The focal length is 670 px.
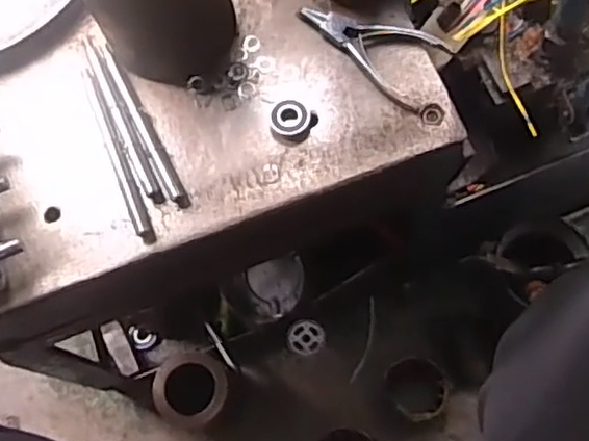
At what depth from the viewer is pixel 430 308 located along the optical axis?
0.942m

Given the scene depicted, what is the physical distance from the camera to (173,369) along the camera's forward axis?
804 millimetres

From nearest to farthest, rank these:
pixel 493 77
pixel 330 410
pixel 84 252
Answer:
pixel 84 252 → pixel 493 77 → pixel 330 410

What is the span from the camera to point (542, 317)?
1.601ft

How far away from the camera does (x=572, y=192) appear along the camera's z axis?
90.8 cm

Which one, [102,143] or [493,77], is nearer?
[102,143]

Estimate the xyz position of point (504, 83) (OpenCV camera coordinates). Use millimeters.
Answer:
(211, -137, 656)

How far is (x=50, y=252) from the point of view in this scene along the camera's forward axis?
1.777ft

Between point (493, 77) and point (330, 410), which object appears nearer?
point (493, 77)

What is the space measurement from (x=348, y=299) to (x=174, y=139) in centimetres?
44.3

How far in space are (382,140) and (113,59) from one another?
0.794ft

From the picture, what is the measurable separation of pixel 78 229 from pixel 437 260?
54.5 centimetres

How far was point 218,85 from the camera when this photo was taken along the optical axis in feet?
1.893

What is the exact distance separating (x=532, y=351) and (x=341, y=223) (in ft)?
1.522

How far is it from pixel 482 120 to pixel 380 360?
1.257 ft

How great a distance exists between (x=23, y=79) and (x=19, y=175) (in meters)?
0.088

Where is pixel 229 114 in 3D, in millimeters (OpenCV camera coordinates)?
(-55, -90, 569)

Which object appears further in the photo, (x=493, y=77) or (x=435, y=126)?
(x=493, y=77)

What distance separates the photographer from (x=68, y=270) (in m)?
0.535

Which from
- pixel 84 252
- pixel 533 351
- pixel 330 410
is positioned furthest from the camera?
pixel 330 410

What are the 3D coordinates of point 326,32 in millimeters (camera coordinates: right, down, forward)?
(28, -166, 582)

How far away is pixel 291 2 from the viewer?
0.601m

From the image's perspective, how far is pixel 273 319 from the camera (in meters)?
0.897
